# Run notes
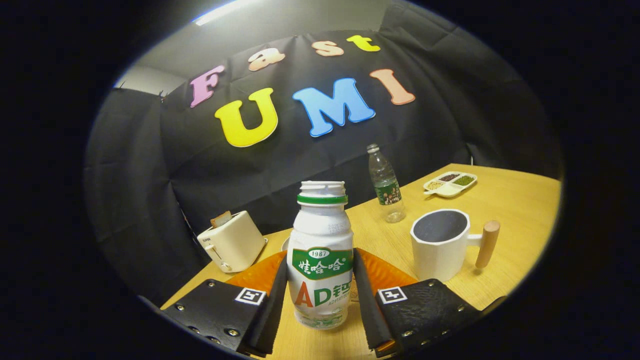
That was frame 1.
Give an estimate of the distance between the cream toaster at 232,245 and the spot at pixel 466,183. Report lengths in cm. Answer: About 70.8cm
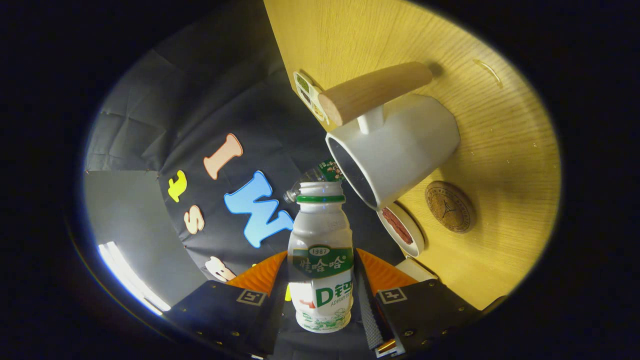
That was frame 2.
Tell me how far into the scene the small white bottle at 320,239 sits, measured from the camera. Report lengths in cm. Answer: About 10.5cm
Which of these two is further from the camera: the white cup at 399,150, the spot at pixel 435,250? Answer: The spot at pixel 435,250
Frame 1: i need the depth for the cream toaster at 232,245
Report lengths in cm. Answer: About 36.1cm
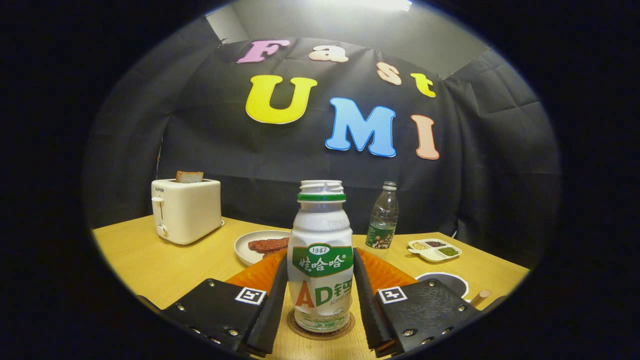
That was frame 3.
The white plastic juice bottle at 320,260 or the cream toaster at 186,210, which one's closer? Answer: The white plastic juice bottle
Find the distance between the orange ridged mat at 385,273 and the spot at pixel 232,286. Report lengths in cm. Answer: About 9.7cm
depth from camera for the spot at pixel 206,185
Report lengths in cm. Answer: About 34.9cm
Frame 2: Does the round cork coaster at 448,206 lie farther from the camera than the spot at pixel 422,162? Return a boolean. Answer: True
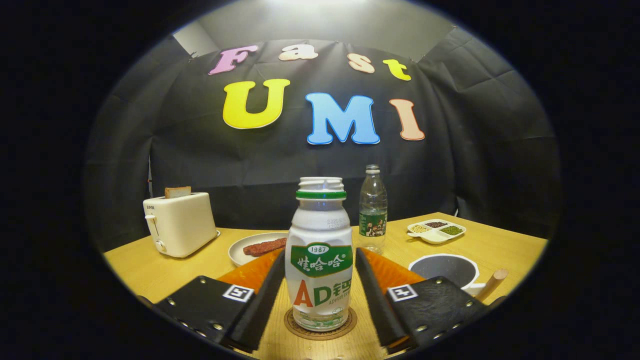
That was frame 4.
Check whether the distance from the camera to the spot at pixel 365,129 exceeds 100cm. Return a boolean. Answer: False
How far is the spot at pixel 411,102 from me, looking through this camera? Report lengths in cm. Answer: About 73.7cm
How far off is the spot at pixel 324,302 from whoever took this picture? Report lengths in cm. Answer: About 10.8cm
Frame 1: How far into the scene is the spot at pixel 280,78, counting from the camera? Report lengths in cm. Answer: About 63.5cm
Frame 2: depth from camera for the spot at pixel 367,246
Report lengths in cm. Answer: About 68.1cm
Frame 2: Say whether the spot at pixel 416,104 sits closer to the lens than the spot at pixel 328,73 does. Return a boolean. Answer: True
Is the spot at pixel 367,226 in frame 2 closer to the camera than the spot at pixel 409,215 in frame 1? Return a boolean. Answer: False
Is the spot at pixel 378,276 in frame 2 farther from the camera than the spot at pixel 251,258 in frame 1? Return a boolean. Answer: False
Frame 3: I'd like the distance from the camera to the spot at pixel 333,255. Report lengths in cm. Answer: About 10.3cm
